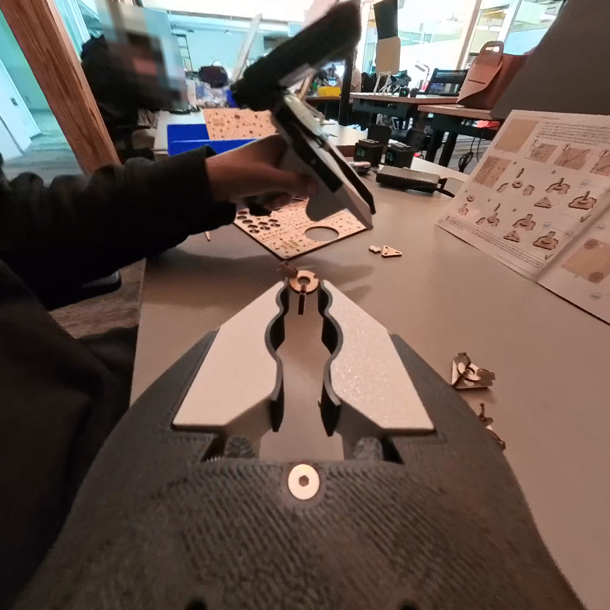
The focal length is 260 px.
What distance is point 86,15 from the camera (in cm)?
398.5

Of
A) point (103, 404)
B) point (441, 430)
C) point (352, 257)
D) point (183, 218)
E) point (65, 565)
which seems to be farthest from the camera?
point (352, 257)

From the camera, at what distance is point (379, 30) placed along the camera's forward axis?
2.161 meters

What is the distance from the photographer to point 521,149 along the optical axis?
34.1 cm

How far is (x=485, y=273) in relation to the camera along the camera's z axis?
32.6 centimetres

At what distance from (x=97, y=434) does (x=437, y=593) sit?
21.5 centimetres

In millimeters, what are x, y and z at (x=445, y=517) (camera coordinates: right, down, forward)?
(25, 38, 45)

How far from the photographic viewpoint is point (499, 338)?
0.797 feet

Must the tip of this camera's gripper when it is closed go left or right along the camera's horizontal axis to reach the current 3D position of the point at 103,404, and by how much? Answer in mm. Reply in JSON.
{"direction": "left", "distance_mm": 150}

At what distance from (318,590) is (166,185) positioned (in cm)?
32.5

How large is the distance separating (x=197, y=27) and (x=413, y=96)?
16.076 ft

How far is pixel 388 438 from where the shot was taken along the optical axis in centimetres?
6.2

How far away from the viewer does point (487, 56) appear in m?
1.643

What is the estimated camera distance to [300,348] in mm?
230

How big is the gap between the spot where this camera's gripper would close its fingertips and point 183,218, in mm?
212

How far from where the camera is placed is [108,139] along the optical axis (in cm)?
149.0

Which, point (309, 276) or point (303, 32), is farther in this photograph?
point (303, 32)

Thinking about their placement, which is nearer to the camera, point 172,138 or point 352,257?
point 352,257

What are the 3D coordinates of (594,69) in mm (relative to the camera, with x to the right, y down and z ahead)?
(335, -273, 296)

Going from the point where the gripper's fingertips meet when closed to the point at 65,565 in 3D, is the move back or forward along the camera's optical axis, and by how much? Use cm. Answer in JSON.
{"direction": "back", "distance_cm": 11.0}

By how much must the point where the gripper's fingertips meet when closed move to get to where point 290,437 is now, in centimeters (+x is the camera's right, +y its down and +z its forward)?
(-1.0, 10.4, 1.9)

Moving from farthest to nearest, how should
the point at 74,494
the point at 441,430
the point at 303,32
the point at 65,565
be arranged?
the point at 303,32
the point at 74,494
the point at 441,430
the point at 65,565

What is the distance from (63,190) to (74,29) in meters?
6.244

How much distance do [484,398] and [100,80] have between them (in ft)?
7.544

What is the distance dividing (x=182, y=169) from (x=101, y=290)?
0.752 feet

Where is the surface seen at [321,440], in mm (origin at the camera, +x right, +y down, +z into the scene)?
(11, 90, 171)

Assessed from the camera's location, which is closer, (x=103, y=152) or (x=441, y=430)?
(x=441, y=430)
